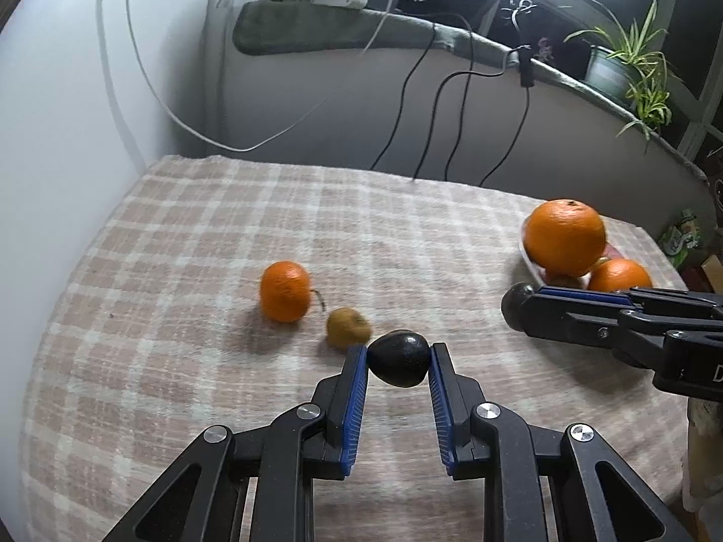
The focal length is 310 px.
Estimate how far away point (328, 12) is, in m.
0.314
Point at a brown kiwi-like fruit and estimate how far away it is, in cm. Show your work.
Pixel: (348, 327)
Edge pixels: (326, 335), (368, 320)
Size in pixels = sqrt((368 - 326)**2 + (335 - 320)**2) = 45 px
Physical size ~ 2.7 cm
Distance = focal length * physical size / size in pixels = 310 * 2.7 / 45 = 18.6 cm
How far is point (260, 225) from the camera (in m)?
0.245
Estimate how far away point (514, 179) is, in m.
0.547
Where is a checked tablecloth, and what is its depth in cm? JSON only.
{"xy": [201, 250], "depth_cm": 21.0}
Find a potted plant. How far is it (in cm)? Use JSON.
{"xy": [627, 63], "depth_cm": 39.1}
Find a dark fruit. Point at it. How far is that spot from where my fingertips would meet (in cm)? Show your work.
Where the fingertips would meet: at (398, 353), depth ~ 13.1 cm
Dark fruit: at (398, 358), depth ~ 11.2 cm
Forward = object depth - fingertip depth = 11.2 - 13.1 = -1.9 cm
Right of the fingertips ~ 0.0 cm
Down from the fingertips ~ -0.3 cm
Distance = sqrt(forward**2 + right**2 + down**2) = sqrt((-1.9)**2 + 0.0**2 + (-0.3)**2) = 1.9 cm
